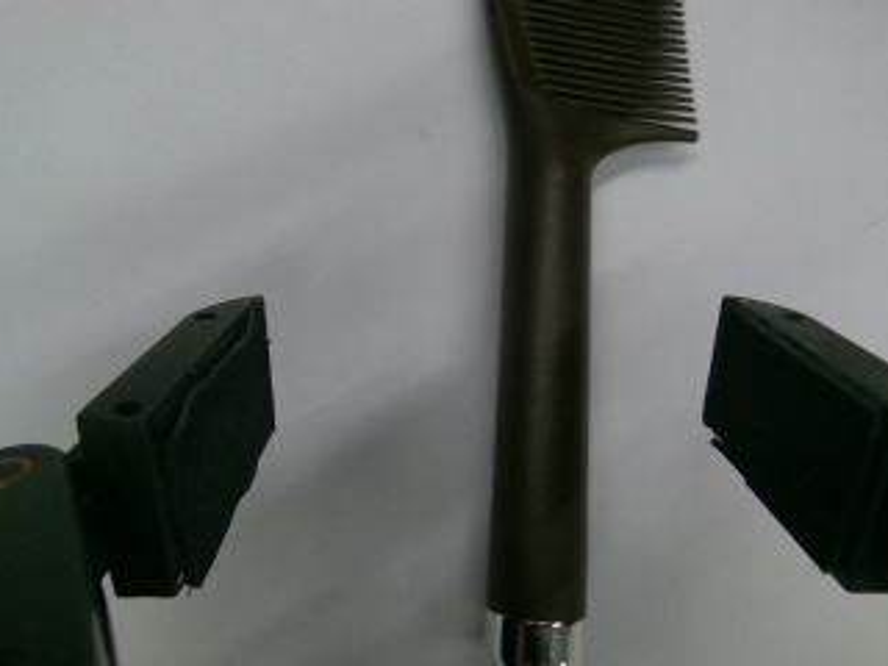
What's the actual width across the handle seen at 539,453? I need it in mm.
18 mm

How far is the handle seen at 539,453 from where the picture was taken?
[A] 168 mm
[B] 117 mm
B

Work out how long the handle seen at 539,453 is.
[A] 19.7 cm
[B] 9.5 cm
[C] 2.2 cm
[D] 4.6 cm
B

